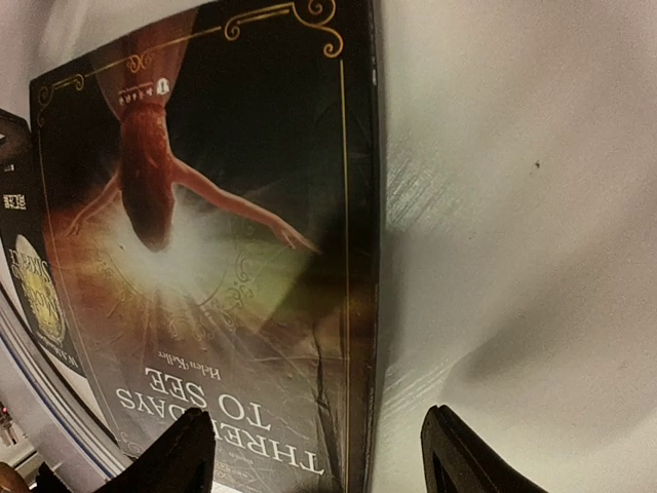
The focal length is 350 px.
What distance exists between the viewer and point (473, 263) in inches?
3.40

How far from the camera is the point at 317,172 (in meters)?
0.09

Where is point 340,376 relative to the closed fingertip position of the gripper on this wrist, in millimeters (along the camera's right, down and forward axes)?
(4, -11, 11)

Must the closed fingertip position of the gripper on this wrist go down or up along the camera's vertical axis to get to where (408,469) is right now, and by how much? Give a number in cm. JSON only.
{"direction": "down", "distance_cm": 3.6}

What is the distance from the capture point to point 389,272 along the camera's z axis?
95 millimetres

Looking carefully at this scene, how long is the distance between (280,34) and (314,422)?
12.2cm

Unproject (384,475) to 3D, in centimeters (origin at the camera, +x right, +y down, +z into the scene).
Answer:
(2.6, 9.3, 12.3)

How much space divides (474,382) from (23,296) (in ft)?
1.01

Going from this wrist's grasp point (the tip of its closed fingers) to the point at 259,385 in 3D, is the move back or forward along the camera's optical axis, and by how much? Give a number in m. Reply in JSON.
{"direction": "forward", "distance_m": 0.024}

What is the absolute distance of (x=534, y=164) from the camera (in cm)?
7.3

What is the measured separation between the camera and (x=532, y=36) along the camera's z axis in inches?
2.49

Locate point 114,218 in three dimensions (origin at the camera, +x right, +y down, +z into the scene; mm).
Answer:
(-78, -11, 118)

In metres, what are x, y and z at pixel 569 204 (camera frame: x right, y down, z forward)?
(0.061, -0.010, 0.072)

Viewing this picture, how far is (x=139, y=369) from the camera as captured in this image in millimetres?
144

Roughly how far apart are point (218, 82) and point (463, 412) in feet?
0.41

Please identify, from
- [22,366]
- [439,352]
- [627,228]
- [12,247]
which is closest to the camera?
[627,228]

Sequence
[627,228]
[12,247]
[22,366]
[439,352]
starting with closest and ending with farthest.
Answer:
[627,228] < [439,352] < [12,247] < [22,366]

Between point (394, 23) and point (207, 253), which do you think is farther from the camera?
point (207, 253)

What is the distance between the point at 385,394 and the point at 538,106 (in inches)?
3.80

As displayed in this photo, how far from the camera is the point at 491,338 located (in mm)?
90

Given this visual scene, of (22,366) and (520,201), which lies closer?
(520,201)

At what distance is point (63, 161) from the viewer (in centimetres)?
11.8

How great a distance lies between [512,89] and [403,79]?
0.03 m

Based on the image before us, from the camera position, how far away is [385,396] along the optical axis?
11.0 cm

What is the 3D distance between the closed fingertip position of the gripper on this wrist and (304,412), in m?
0.02

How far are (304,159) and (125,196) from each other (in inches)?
2.77
